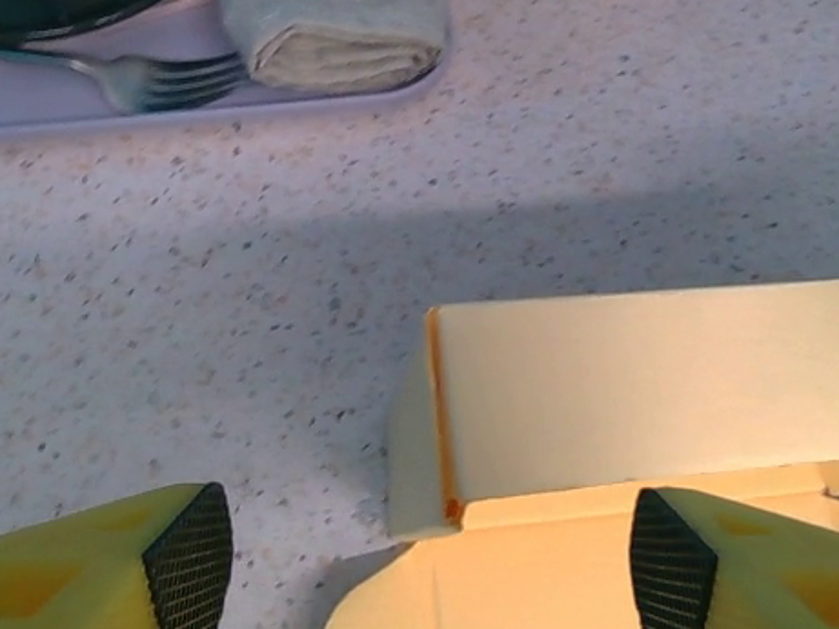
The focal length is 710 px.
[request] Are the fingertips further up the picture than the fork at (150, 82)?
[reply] no
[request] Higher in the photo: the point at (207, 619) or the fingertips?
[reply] the fingertips
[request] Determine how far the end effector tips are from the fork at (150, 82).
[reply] 9.1 inches
